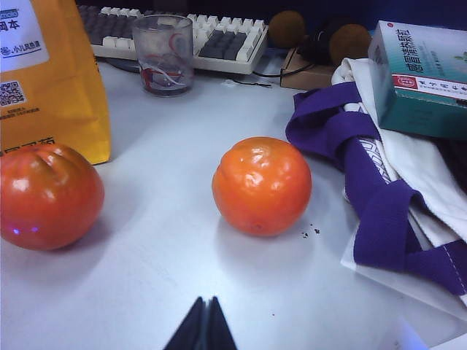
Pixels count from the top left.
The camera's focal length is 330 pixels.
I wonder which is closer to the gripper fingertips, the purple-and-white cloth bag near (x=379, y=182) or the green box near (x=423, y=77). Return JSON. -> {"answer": "purple-and-white cloth bag"}
